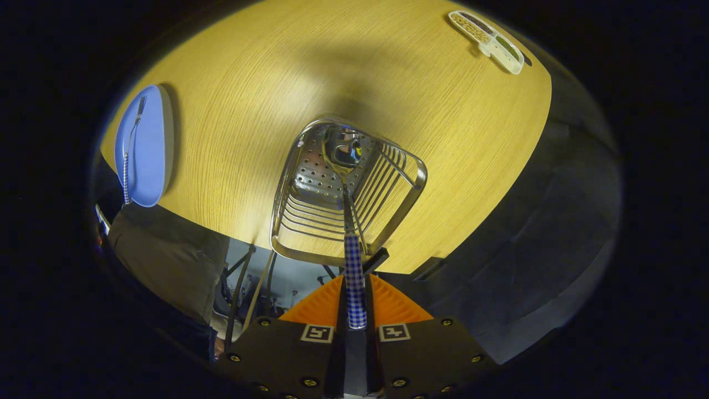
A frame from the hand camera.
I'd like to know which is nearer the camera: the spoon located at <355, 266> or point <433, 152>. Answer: The spoon located at <355, 266>
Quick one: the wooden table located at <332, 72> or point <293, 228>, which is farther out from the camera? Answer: Point <293, 228>
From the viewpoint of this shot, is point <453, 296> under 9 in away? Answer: No
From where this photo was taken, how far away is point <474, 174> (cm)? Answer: 23.4 cm
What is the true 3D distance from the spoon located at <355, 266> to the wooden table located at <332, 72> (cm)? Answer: 19.9 cm
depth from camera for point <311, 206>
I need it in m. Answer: 0.224 m
